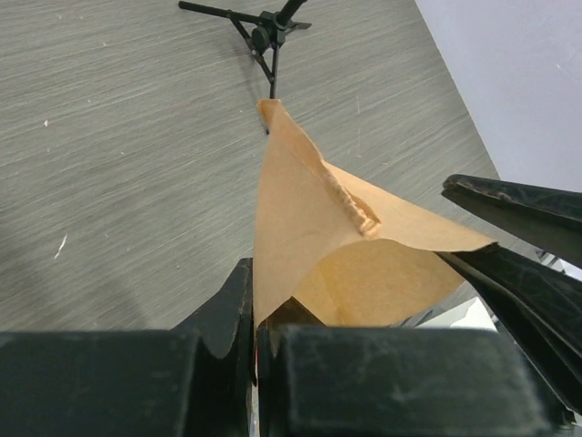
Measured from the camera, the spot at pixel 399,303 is 6 in away.
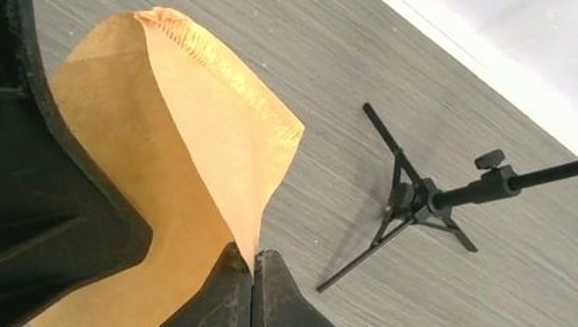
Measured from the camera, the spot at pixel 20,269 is 5 in away.
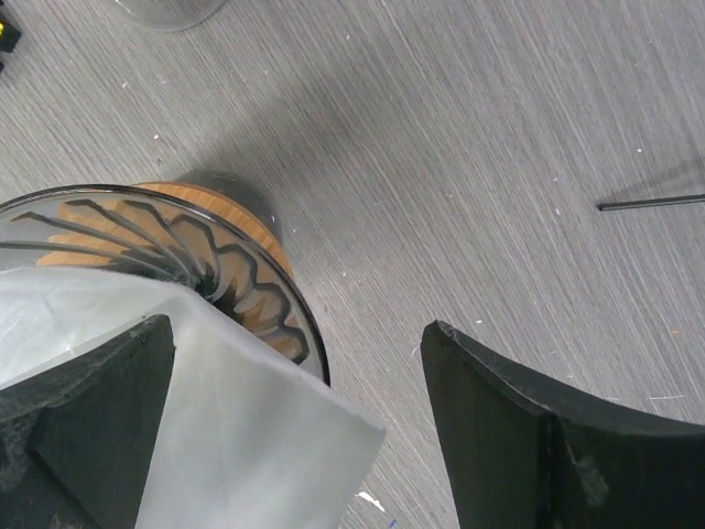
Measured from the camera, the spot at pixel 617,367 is 15 in away.
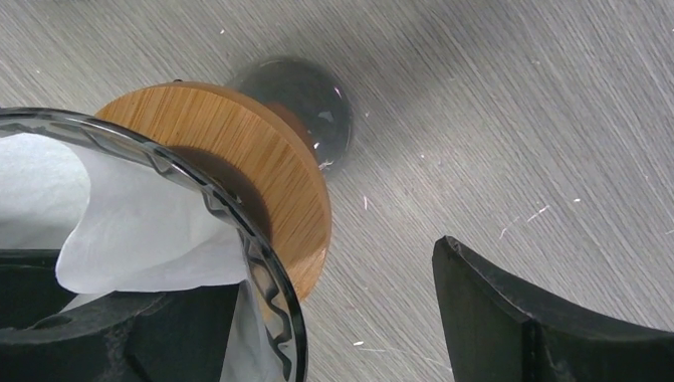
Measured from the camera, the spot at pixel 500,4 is 9 in away.
